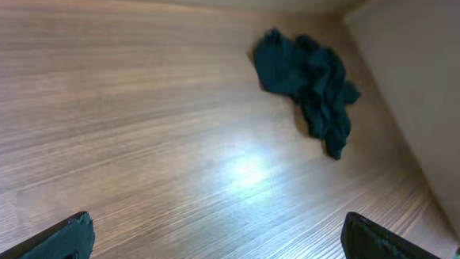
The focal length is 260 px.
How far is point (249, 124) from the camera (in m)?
0.499
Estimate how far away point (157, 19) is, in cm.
47.5
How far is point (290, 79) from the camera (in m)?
0.560
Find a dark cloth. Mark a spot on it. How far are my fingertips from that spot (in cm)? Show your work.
Where the fingertips would meet: pixel (217, 224), depth ≈ 9.5 cm
Dark cloth: pixel (299, 66), depth ≈ 58.0 cm
Forward = object depth − fingertip depth = 58.0 − 9.5 = 48.5 cm
Right of the fingertips ≈ 18.1 cm
Down from the fingertips ≈ -18.4 cm
Total distance = √(forward² + right² + down²) = √(48.5² + 18.1² + (-18.4)²) = 54.9 cm
